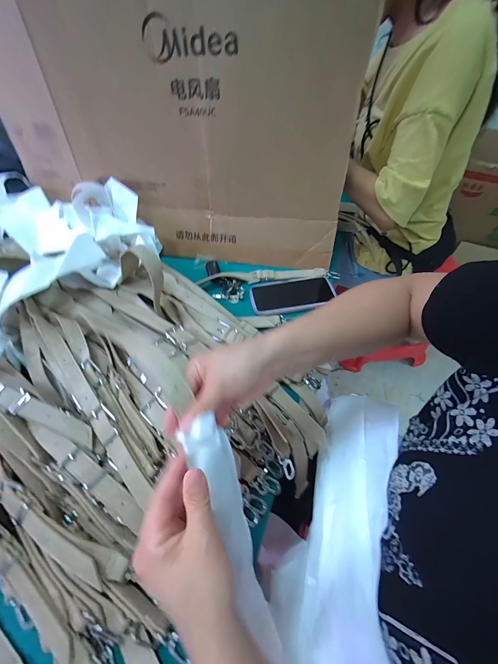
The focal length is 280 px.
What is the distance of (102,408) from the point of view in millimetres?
387

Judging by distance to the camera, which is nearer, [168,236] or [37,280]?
[37,280]

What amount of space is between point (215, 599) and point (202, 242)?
626mm

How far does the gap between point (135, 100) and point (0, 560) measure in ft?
2.44

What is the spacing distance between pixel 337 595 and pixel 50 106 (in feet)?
3.14

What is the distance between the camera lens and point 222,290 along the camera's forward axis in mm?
599

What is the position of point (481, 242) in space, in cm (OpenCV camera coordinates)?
(99.5, -38.2, 118.8)

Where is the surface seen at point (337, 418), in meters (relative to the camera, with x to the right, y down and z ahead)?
(0.157, 0.154, 0.492)

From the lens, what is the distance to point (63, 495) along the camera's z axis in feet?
1.09

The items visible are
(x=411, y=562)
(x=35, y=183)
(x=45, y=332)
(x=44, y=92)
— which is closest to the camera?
(x=411, y=562)

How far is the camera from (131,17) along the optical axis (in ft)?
1.51

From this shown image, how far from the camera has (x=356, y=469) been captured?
1.305ft

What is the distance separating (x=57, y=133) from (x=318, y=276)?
65.5 centimetres

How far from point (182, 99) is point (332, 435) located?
66.4 centimetres

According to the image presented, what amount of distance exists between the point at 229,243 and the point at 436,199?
0.50m

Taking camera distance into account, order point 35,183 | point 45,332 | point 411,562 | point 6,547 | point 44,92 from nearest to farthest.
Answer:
point 411,562 → point 6,547 → point 45,332 → point 44,92 → point 35,183

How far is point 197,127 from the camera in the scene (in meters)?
0.54

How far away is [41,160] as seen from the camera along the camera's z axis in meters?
0.67

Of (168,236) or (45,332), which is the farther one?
(168,236)

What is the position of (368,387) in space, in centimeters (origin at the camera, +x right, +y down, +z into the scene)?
(53.9, 25.3, 125.6)

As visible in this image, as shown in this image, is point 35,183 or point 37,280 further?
point 35,183

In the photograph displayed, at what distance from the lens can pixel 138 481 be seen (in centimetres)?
34.2

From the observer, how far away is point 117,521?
1.074 feet
